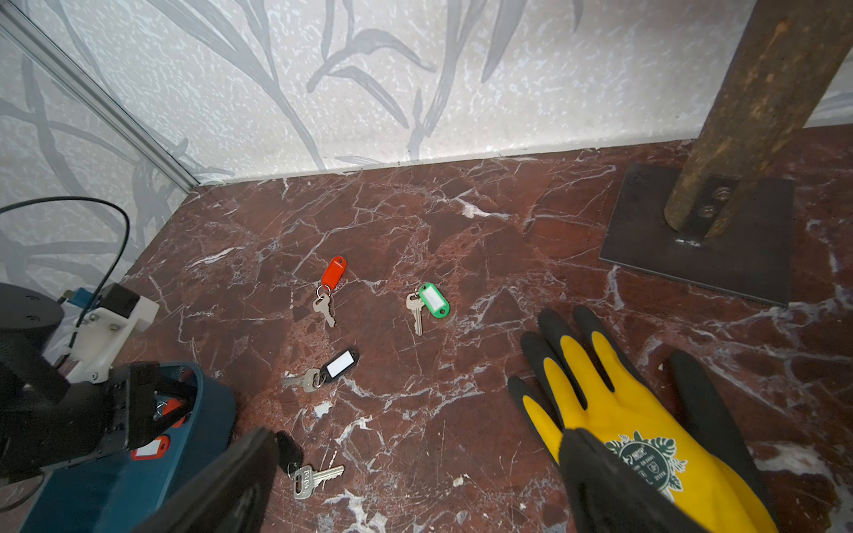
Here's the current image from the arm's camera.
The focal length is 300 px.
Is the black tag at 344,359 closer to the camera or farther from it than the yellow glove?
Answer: farther
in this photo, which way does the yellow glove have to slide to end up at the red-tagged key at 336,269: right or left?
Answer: left
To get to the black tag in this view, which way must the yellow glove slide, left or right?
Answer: left
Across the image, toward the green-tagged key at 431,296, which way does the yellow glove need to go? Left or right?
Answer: left
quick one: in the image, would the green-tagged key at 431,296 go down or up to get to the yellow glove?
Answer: down
